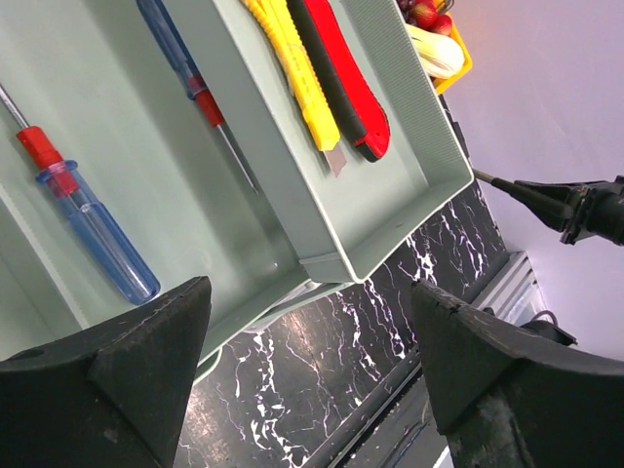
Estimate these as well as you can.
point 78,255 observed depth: 22.9 centimetres
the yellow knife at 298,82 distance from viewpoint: 25.8 centimetres
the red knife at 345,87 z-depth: 27.4 centimetres
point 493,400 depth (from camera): 8.1 centimetres
